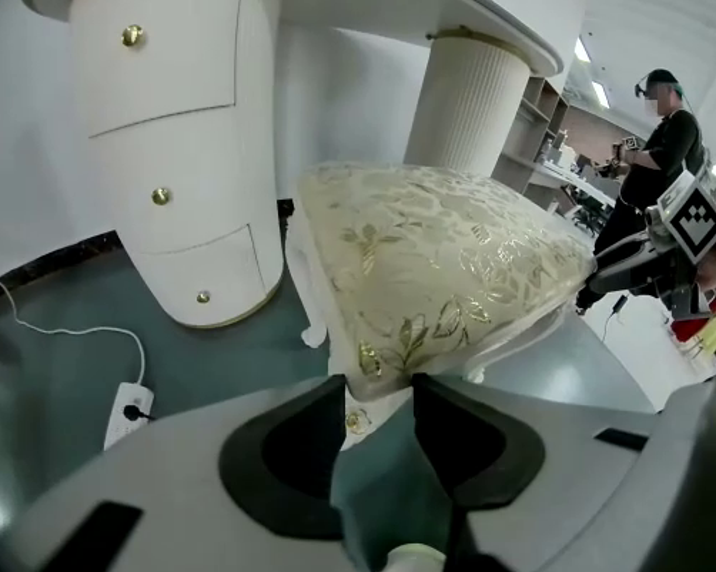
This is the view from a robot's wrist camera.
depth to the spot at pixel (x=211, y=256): 35.9 centimeters
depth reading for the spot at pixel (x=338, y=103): 61.2 centimeters
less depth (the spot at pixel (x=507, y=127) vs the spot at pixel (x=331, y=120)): the spot at pixel (x=507, y=127)
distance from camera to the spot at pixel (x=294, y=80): 50.8 centimeters
